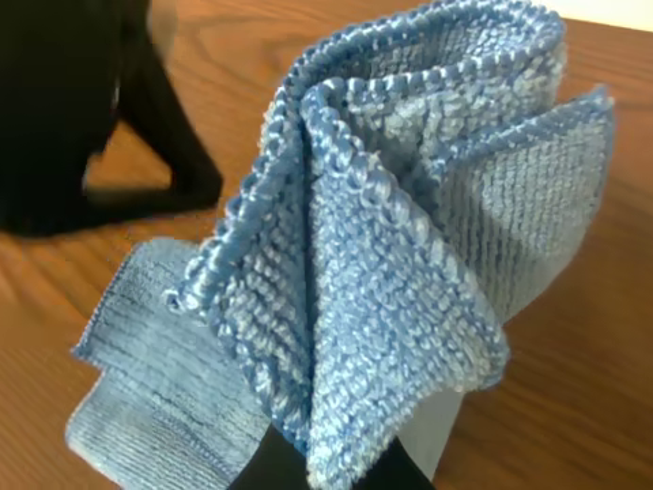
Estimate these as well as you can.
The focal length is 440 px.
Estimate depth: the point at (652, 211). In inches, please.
9.0 in
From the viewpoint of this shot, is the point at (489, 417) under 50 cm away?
yes
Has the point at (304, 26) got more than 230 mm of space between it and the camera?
yes
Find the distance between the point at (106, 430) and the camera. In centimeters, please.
20.9 cm
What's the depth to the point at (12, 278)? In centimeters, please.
27.0 cm
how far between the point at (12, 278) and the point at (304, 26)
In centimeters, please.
27.7 cm
